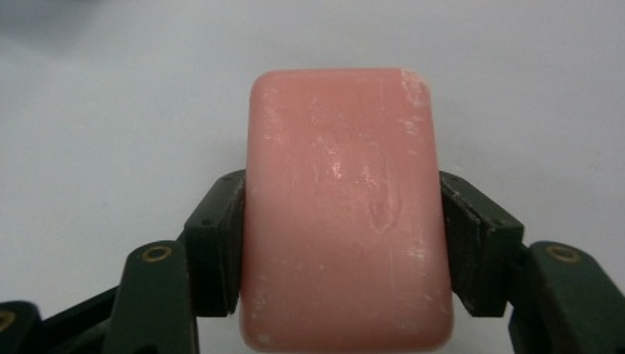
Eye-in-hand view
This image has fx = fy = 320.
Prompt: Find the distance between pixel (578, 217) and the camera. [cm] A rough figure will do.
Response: 13

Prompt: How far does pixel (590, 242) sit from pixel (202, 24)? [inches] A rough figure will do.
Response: 8

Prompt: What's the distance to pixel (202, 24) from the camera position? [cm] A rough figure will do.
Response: 16

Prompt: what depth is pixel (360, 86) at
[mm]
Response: 88

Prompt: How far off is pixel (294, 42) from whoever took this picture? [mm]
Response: 159

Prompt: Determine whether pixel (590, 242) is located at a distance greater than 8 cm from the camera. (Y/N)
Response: Y

